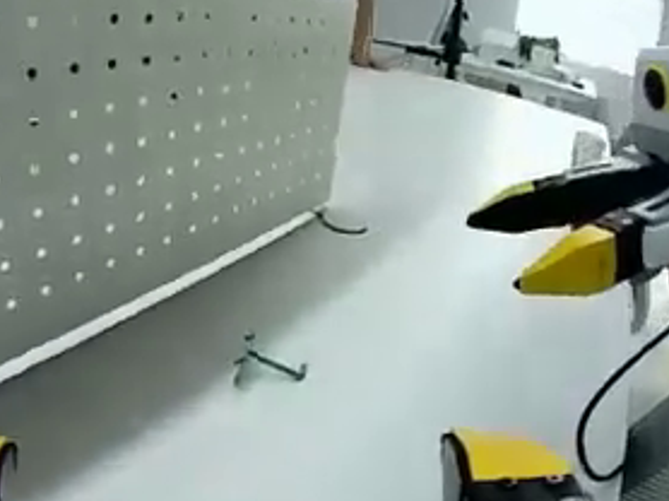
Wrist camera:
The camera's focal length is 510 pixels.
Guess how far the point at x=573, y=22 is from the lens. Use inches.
Roughly 184.9 inches
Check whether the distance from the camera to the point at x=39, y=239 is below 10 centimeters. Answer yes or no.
No
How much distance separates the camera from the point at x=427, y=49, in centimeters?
Roughly 207.8 centimeters
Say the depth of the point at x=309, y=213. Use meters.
Roughly 0.542 meters
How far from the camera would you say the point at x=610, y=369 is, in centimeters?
Roughly 38.2 centimeters
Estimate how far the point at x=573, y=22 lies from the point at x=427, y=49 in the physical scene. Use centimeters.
Roughly 377.4 centimeters
